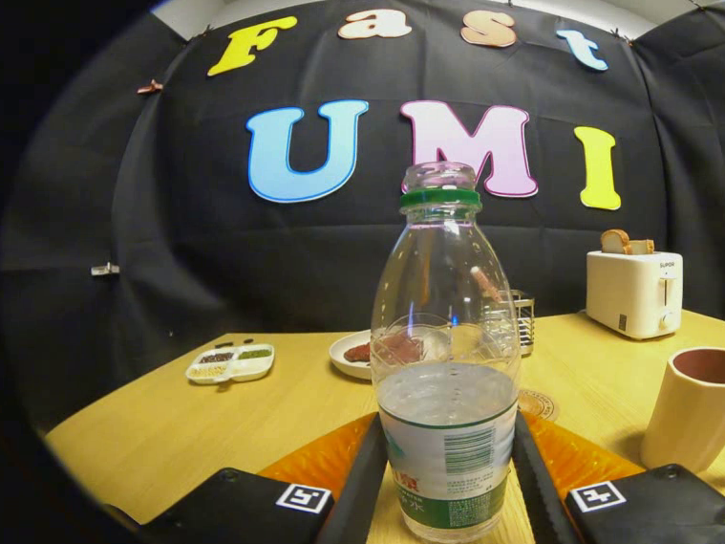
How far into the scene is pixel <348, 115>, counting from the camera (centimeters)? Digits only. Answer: 67.2
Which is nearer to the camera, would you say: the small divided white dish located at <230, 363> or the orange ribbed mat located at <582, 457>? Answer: orange ribbed mat
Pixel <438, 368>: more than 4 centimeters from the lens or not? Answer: Yep.
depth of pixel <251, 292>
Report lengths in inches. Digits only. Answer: 28.0
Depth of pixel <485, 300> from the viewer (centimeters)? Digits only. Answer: 9.8
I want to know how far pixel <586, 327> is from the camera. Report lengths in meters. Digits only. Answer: 0.461
